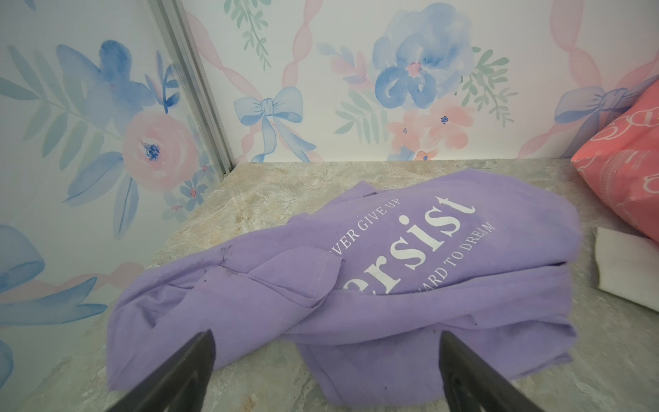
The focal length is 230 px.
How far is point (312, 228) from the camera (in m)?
0.250
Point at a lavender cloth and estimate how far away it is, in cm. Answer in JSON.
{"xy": [449, 253], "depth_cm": 20.2}
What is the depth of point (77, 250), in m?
0.275
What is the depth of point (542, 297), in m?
0.174
